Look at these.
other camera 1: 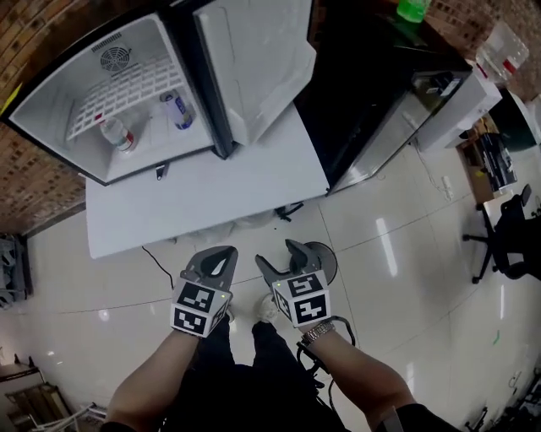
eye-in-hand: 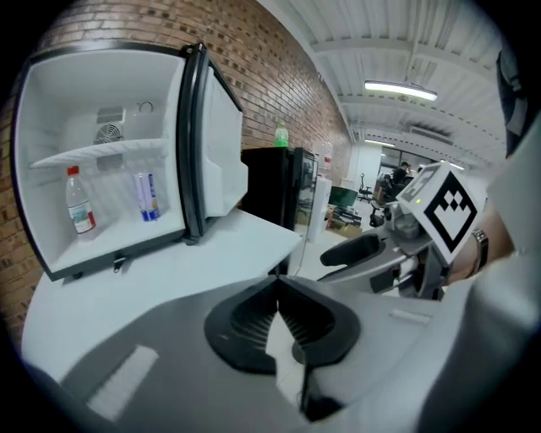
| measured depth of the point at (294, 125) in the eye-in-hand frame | 116.8 centimeters |
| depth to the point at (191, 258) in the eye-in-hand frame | 26.2 centimeters |
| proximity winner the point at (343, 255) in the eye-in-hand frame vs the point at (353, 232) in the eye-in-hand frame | The point at (343, 255) in the eye-in-hand frame |
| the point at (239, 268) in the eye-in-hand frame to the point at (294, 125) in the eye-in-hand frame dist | 142.2 centimeters |
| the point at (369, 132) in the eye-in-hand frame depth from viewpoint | 367.9 centimeters |
